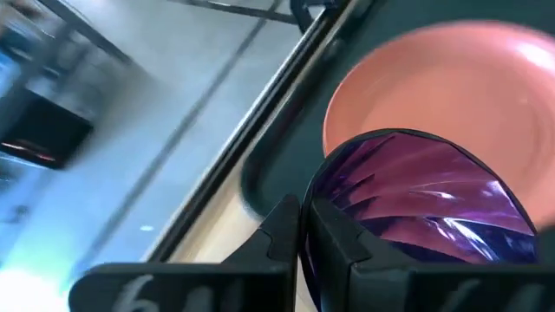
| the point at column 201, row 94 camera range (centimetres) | 196.8 |
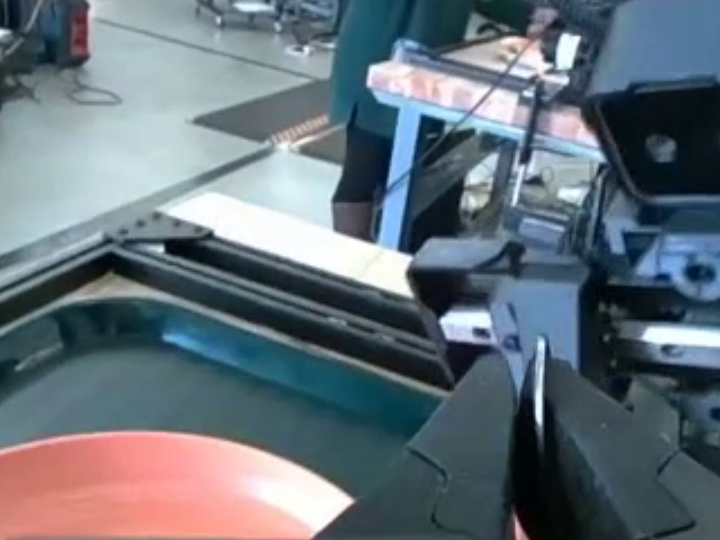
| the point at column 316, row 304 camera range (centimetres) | 54.3 |
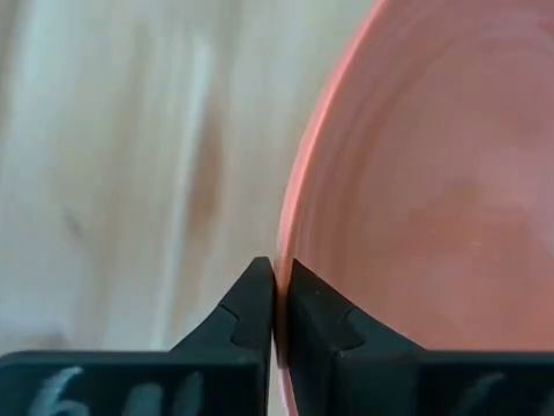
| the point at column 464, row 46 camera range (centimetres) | 13.0 |
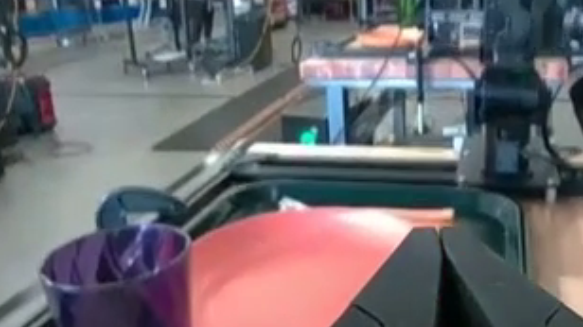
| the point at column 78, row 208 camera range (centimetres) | 322.1 |
